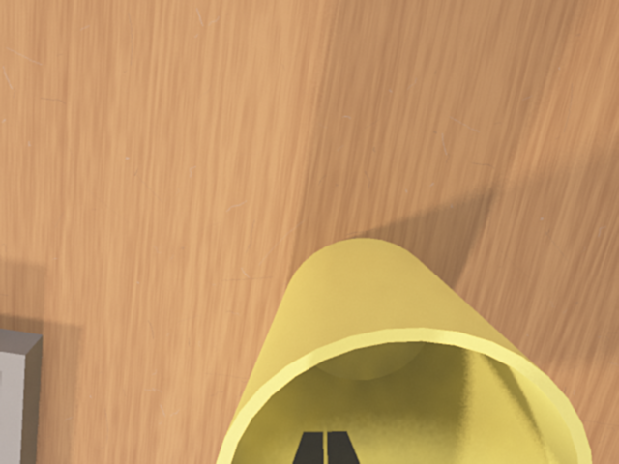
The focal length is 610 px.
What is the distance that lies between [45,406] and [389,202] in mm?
159

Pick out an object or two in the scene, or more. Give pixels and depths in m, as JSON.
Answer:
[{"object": "cup", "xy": [396, 379], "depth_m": 0.232}]

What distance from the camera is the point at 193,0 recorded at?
19.8cm

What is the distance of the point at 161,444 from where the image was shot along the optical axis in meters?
0.25

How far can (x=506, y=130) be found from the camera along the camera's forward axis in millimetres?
212

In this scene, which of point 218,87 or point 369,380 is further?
point 369,380

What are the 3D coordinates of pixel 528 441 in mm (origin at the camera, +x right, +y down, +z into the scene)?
(58, 55, 159)

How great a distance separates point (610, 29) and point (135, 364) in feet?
0.69

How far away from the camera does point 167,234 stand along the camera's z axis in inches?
8.74

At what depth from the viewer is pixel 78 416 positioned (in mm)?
244

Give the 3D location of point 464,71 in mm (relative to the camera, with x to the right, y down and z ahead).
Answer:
(53, -55, 206)

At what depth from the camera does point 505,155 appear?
0.21m

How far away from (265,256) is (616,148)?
13.2 centimetres

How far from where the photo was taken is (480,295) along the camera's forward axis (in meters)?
0.23

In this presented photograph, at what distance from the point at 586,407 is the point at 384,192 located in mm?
124

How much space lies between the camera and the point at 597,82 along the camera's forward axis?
0.682 ft

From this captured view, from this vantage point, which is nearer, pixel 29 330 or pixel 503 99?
pixel 503 99
